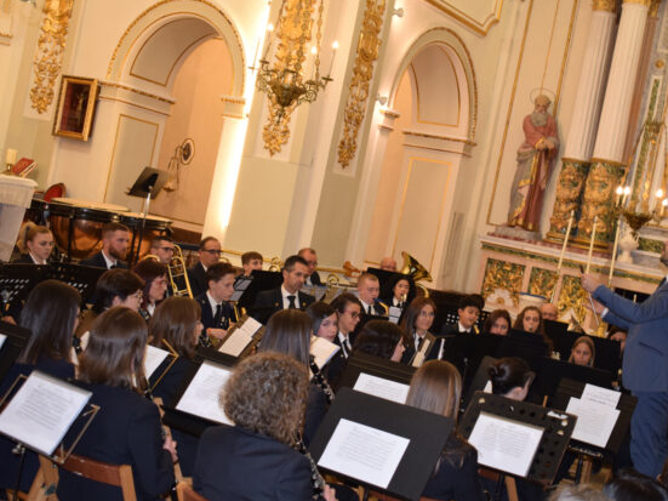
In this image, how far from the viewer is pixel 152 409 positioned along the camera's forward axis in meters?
3.81

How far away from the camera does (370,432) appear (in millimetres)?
3828

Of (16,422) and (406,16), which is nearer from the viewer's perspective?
(16,422)

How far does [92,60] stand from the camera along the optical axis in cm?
1313

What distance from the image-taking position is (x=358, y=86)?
11.6 m

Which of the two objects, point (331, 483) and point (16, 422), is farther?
point (331, 483)

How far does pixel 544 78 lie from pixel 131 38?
5.97m

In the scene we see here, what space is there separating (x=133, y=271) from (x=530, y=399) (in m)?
3.28

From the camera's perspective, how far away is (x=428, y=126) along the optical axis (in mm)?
14454

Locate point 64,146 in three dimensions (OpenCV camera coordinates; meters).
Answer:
(-3.67, -1.42, 13.38)

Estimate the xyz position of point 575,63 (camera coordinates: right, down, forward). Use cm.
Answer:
(354, -274, 1404)

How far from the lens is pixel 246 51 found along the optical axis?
11.7 metres

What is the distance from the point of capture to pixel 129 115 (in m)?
13.1

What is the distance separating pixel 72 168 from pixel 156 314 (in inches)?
331

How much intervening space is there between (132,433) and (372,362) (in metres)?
1.74

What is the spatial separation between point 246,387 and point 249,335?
94.2 inches

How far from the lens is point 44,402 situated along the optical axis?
367 centimetres

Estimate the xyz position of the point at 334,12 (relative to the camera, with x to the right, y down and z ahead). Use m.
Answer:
(0.00, -2.73, 11.10)

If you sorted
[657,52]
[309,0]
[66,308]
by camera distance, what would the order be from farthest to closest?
[657,52], [309,0], [66,308]

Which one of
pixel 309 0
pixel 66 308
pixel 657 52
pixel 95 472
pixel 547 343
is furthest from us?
pixel 657 52

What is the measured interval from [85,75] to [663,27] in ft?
26.3

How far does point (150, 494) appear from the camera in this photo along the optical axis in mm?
3846

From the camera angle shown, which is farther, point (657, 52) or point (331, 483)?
point (657, 52)
